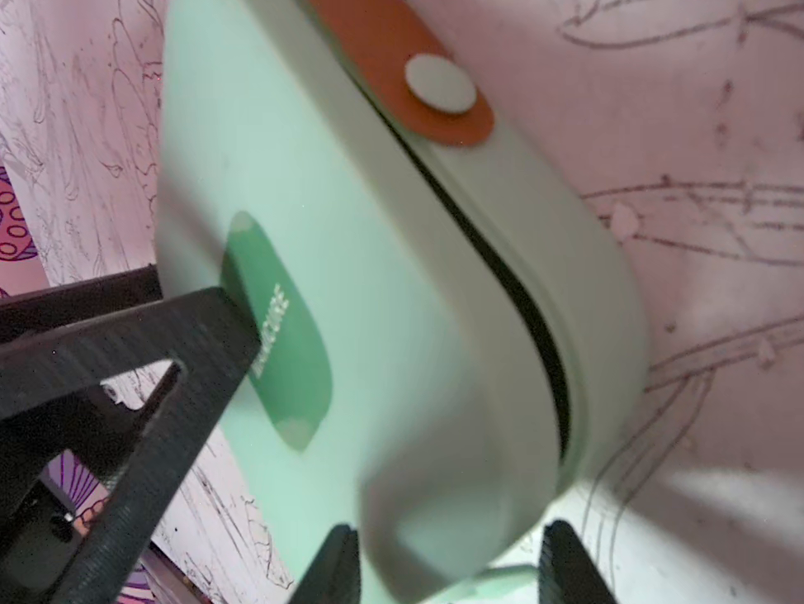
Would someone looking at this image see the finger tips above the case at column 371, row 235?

No.

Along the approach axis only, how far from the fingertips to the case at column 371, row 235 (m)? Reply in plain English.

Moving straight along its axis, the tool tip reaches the level of the case at column 371, row 235 after 0.01 meters.

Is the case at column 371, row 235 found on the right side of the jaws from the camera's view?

no

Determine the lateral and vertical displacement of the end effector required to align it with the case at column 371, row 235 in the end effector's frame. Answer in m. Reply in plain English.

The alignment correction needed for the case at column 371, row 235 in the gripper frame is 0.01 meters left and 0.05 meters up.

